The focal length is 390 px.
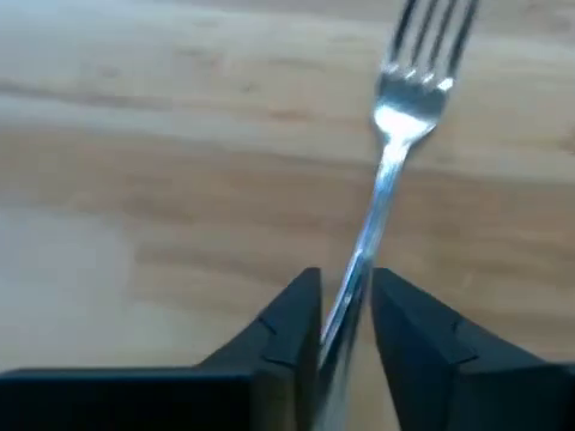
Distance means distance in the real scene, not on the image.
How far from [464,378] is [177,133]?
0.132 meters

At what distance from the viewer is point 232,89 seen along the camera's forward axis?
154 millimetres

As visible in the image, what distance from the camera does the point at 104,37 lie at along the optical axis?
0.546 ft

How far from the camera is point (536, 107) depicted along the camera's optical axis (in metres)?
0.143

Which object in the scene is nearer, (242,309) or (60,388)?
(60,388)

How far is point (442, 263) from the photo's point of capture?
0.136 meters

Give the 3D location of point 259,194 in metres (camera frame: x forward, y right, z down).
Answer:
(0.145, -0.010, -0.008)

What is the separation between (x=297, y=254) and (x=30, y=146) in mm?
115

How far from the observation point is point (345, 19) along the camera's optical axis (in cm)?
15.8

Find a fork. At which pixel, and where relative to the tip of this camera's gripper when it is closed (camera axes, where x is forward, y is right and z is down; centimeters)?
[403, 114], offset (3.3, 2.5, -5.6)

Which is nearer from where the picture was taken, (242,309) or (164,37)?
(242,309)

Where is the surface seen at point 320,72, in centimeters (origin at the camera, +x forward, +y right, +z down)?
(15.2, 1.3, -5.6)

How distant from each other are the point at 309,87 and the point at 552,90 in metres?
0.096

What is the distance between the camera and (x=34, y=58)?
6.56 inches

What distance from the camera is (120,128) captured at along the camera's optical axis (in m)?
0.156

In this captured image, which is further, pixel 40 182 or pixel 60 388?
pixel 40 182

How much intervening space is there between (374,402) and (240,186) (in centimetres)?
8.9

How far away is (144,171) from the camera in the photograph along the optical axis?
0.150m
